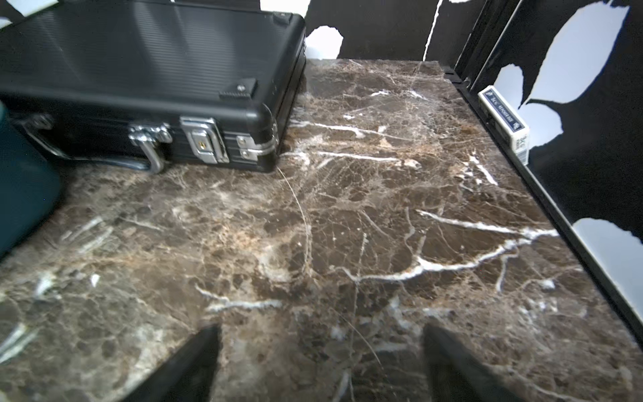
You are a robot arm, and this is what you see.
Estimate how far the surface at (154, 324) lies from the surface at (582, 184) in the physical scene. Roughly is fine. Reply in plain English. The straight-line distance between the surface at (582, 184) and the surface at (154, 324) is 38 centimeters.
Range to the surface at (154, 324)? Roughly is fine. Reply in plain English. The camera's distance to the surface at (154, 324) comes out to 14 centimeters.
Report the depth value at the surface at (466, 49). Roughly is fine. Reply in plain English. Seen from the camera, the surface at (466, 49) lies at a depth of 36 centimeters.
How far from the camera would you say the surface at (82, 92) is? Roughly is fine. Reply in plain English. The estimated depth of the surface at (82, 92) from the camera is 17 centimeters.
